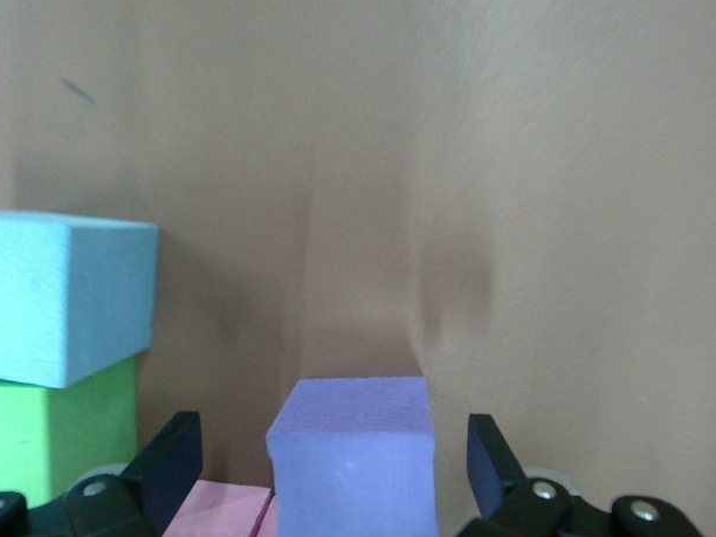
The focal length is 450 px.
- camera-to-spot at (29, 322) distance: 16.1 cm.
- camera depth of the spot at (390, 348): 21.2 cm.
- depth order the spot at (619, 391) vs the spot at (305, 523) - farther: The spot at (619, 391).
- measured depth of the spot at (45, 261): 15.8 cm.
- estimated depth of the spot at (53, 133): 21.7 cm.
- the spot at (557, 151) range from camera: 19.9 cm.
